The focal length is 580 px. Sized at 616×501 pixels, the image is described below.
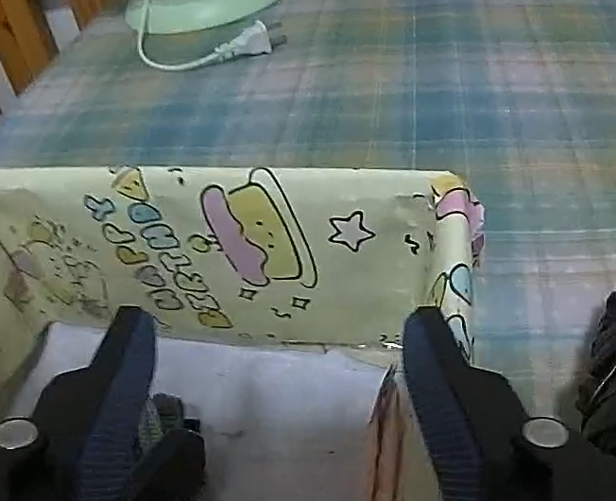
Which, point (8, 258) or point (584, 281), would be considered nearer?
point (8, 258)

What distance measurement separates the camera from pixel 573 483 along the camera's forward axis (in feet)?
0.231

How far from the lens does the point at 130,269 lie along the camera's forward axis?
0.682 ft

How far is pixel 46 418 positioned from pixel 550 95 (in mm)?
350

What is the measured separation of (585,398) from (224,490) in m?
0.129

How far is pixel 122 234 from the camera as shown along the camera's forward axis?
196 mm

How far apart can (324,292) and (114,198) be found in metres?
0.077

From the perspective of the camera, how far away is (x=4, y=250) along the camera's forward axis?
0.224 meters

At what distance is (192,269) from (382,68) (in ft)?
0.822

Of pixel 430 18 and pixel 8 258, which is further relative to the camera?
pixel 430 18

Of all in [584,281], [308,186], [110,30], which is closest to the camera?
[308,186]

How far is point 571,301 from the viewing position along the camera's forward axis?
0.239 meters

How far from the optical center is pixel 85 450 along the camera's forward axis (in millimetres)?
78

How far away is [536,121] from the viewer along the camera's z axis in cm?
32.7

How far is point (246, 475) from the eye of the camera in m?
0.201

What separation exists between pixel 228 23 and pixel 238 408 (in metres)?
0.375

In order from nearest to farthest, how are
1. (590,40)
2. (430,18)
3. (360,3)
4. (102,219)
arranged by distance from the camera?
(102,219)
(590,40)
(430,18)
(360,3)

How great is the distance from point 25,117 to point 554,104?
15.60 inches

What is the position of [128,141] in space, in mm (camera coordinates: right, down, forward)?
(-122, -72, 376)

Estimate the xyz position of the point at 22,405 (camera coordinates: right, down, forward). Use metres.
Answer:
(-0.123, 0.071, 0.227)

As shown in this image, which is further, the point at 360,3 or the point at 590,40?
the point at 360,3

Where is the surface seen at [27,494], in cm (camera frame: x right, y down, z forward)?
(-3.9, 3.6, 7.1)

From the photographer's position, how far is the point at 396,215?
0.559ft
